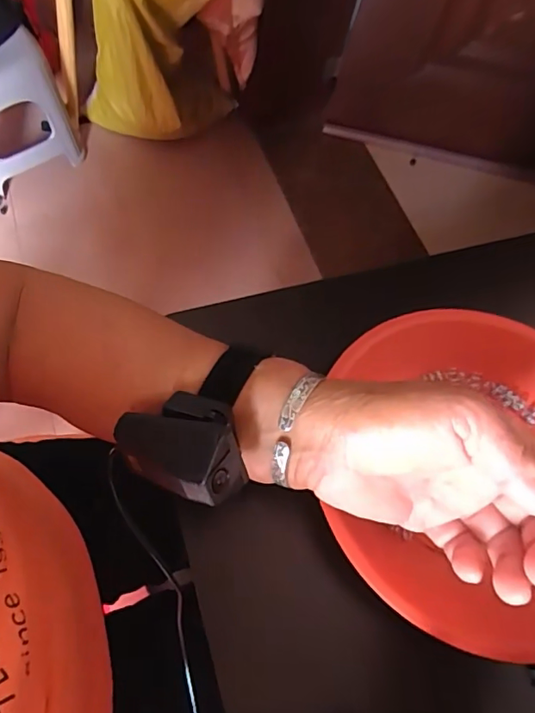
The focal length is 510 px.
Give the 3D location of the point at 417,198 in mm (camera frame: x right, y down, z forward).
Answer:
(409, -465, 1578)

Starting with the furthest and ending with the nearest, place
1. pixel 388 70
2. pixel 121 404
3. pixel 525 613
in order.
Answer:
pixel 388 70
pixel 525 613
pixel 121 404

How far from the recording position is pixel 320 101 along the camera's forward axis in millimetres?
1425

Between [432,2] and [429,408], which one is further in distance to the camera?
[432,2]

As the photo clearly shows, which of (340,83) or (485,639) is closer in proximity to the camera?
(485,639)

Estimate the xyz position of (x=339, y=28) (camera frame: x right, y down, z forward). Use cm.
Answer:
(15.3, -80.3, 127.9)

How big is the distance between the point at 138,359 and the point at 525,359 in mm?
250

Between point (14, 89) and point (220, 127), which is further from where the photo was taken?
point (220, 127)

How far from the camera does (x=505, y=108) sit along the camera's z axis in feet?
4.451

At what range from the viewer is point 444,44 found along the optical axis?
1254 mm

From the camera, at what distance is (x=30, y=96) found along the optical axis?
3.556 feet

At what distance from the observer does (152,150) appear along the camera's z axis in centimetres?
141.4

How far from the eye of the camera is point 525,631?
0.293m

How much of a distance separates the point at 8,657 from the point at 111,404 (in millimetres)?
133

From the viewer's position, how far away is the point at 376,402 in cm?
24.0

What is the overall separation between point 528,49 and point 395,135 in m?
0.334

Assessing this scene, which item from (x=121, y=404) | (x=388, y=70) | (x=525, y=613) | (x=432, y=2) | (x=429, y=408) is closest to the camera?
(x=429, y=408)

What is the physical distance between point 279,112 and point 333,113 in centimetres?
14.9

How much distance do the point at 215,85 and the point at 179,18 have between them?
0.361m

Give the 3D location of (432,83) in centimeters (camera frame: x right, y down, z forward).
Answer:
(38.2, -67.6, 133.2)

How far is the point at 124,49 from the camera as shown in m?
1.098

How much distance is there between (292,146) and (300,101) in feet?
0.427

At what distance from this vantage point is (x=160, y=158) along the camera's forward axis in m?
1.429
